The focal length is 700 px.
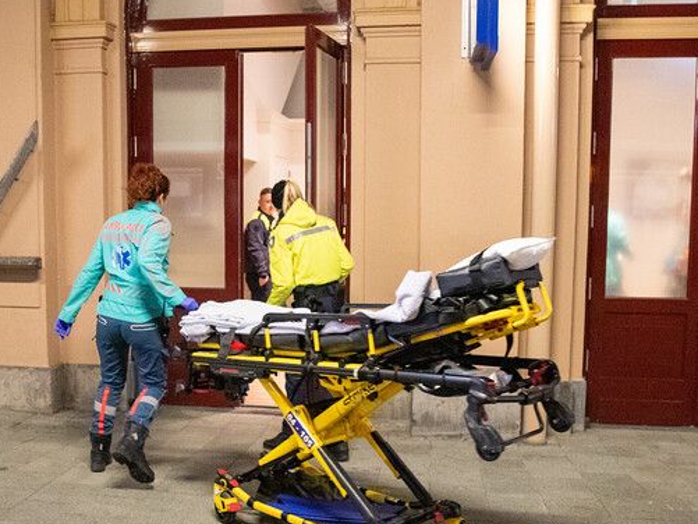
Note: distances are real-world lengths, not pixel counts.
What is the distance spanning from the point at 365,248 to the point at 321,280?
0.95 metres

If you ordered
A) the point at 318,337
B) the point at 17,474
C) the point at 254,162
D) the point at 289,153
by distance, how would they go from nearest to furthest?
the point at 318,337 → the point at 17,474 → the point at 254,162 → the point at 289,153

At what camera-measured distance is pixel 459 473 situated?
14.8 feet

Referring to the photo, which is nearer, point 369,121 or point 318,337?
point 318,337

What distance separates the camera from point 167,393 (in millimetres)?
6108

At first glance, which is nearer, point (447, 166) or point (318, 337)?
point (318, 337)

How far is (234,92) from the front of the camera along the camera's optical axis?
5856mm

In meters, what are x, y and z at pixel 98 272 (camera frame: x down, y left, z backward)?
(0.07, 1.57, -4.46)

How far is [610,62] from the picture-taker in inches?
213

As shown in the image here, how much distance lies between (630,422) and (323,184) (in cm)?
310

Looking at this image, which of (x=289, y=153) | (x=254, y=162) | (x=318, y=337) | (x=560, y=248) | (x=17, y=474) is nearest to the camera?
(x=318, y=337)

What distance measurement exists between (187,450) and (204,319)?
1747 mm

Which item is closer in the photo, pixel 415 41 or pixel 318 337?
pixel 318 337

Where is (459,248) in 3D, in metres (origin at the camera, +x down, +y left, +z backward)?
(-0.10, -0.82, -5.17)

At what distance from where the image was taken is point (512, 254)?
2.74m

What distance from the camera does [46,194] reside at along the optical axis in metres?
5.83

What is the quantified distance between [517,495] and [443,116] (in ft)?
8.71

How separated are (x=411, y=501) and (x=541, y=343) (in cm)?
189

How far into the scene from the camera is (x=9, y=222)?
19.2 ft

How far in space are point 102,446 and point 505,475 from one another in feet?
8.37

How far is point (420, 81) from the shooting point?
525cm

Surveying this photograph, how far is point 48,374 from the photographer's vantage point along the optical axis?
5836 millimetres

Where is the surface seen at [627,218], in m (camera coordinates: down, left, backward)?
(-0.35, -2.22, -5.52)
